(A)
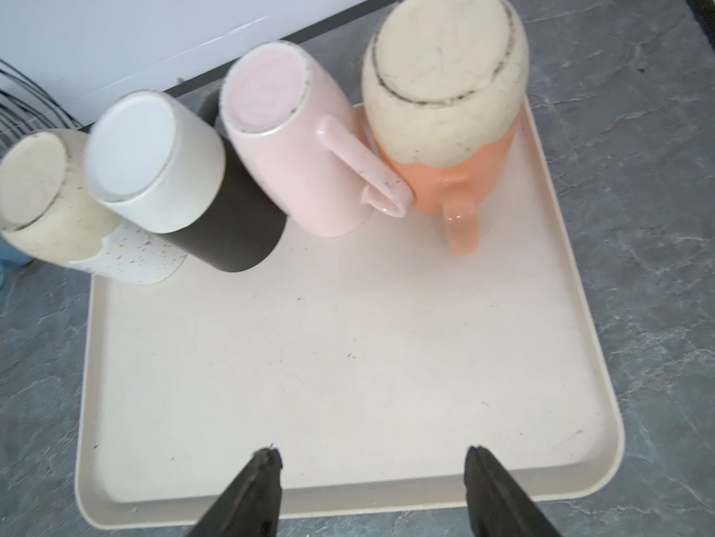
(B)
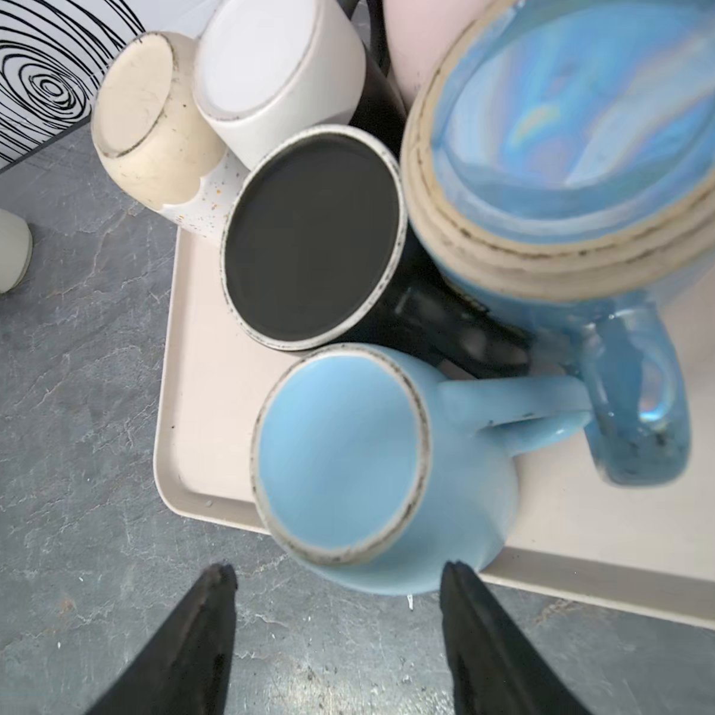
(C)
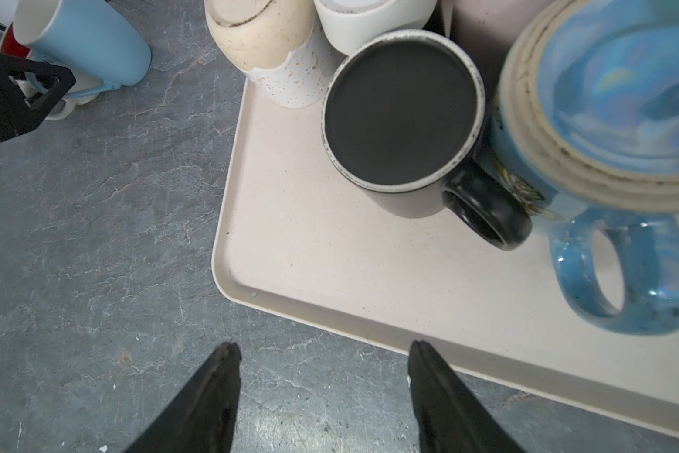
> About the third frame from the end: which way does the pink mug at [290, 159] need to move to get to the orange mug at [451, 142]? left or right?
right
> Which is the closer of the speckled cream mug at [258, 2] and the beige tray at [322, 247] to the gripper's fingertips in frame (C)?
the beige tray
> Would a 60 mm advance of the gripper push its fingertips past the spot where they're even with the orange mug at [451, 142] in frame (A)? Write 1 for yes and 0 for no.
0
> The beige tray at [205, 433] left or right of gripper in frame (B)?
left
